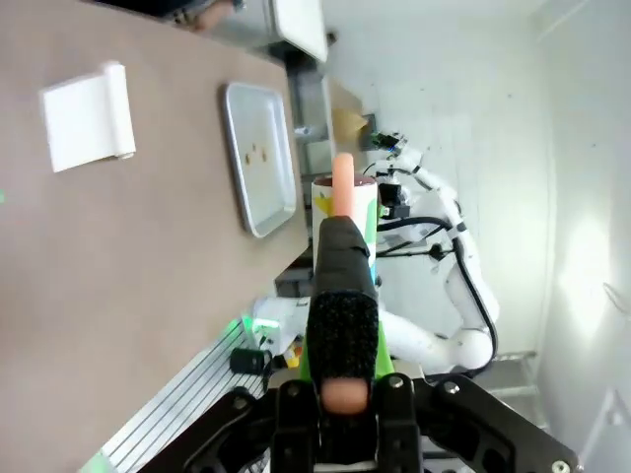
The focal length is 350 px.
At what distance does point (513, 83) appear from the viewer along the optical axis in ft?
10.042

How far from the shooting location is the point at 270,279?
0.923 metres

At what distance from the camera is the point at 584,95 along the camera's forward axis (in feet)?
7.368

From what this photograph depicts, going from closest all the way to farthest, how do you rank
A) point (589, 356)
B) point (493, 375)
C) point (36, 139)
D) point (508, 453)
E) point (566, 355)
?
point (508, 453), point (36, 139), point (589, 356), point (566, 355), point (493, 375)

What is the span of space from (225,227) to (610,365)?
9.797ft

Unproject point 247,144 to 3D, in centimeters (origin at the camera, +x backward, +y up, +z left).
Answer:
(-81.4, 26.5, 17.9)

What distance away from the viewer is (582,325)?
2.685 metres

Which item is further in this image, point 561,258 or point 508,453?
point 561,258

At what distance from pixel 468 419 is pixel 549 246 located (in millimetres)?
4332

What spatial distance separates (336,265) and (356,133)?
2.037 metres

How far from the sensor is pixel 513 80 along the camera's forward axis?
3050 mm

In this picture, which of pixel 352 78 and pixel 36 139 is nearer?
pixel 36 139

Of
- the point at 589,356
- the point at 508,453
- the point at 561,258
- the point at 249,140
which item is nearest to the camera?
the point at 508,453

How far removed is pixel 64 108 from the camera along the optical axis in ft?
1.042

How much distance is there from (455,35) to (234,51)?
10.922 ft

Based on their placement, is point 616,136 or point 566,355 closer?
point 616,136

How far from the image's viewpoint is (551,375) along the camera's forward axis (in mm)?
3349

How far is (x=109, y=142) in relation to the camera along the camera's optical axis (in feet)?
1.149

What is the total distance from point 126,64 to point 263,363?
2.739 ft

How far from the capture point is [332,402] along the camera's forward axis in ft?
0.323

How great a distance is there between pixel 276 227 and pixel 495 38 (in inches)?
139.71

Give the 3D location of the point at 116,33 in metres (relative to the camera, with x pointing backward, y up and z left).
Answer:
(-0.396, 0.333, 0.309)

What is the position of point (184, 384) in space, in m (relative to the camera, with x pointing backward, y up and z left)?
(-0.758, -0.307, 0.324)
